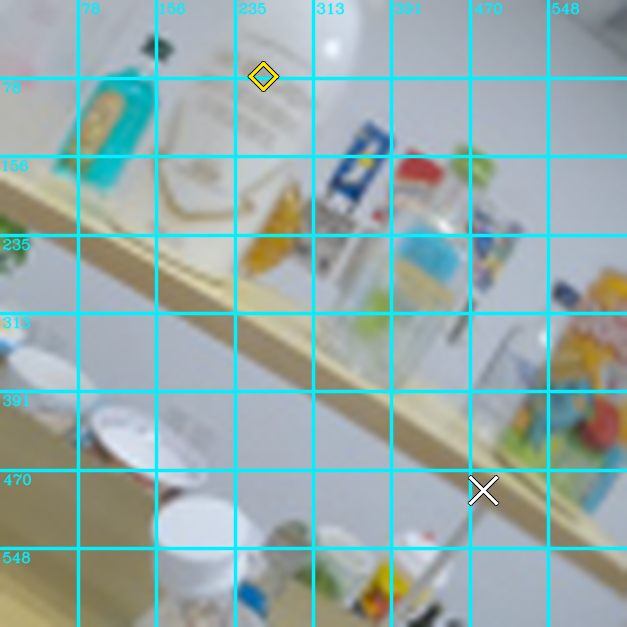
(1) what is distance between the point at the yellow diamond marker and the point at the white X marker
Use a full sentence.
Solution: The point at the yellow diamond marker and the point at the white X marker are 16 centimeters apart.
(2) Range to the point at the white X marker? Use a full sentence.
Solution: The point at the white X marker appears at a camera distance of 19 centimeters.
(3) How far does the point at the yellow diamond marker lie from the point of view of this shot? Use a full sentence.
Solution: The camera is separated from the point at the yellow diamond marker by 19 centimeters.
